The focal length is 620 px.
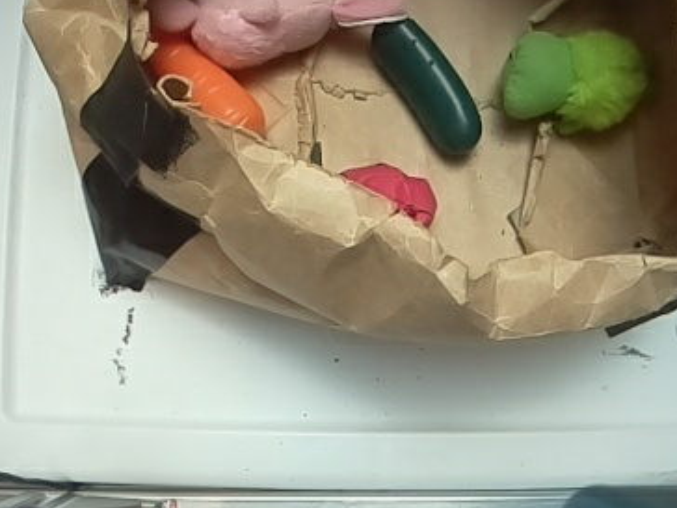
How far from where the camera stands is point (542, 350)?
11.13 inches

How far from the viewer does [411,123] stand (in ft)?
0.992

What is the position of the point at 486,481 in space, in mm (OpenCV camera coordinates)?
(67, 101, 269)

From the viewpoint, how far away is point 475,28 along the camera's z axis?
1.026 ft

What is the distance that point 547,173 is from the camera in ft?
0.971

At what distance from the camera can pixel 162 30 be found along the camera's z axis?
0.978ft

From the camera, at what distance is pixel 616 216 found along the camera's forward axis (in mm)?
291

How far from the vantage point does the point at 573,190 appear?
0.969 ft

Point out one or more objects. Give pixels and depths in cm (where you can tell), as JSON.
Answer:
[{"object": "pink plush bunny", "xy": [265, 13]}, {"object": "brown paper basket", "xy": [291, 237]}, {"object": "dark green cucumber", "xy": [426, 84]}, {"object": "orange carrot", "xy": [209, 80]}, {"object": "green animal", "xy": [575, 73], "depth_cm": 28.6}]

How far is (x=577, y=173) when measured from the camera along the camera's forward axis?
0.297 metres

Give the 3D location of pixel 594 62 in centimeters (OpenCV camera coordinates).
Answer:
(11.4, -8.5, 28.5)
